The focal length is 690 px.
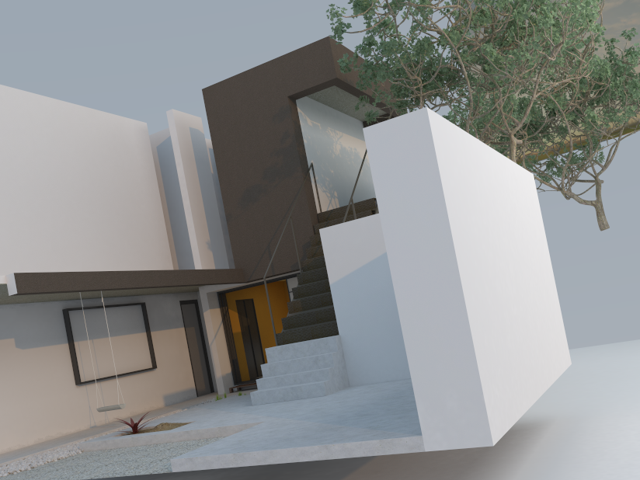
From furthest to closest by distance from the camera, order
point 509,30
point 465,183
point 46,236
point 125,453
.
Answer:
point 46,236
point 509,30
point 125,453
point 465,183

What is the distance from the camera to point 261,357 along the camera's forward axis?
1479 cm

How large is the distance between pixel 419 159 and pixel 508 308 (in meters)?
1.75

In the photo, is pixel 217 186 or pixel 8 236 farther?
pixel 217 186

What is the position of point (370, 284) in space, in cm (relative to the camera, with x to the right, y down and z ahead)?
(68, 61, 934)

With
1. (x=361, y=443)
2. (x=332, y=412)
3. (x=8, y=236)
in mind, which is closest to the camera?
(x=361, y=443)

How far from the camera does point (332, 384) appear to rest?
8983mm

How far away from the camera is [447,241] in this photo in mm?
4760

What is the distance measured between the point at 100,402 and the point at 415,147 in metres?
8.63

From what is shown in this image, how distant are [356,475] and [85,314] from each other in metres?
6.40

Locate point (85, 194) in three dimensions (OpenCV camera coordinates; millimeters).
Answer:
(-4234, -821, 12396)

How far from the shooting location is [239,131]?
12.9m

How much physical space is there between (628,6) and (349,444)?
1948 centimetres

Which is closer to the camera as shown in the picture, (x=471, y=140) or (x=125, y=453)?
(x=471, y=140)

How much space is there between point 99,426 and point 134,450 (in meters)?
3.77

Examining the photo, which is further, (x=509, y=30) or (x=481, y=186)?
(x=509, y=30)

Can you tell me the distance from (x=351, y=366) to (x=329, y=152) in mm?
5388

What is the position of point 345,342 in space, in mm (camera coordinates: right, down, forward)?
(353, 1420, 9482)

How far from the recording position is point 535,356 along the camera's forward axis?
21.2 feet

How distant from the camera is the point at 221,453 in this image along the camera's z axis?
5.58m

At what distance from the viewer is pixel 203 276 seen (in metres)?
11.7

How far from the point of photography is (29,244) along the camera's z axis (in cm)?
1098

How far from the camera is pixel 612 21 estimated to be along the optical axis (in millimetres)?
20884
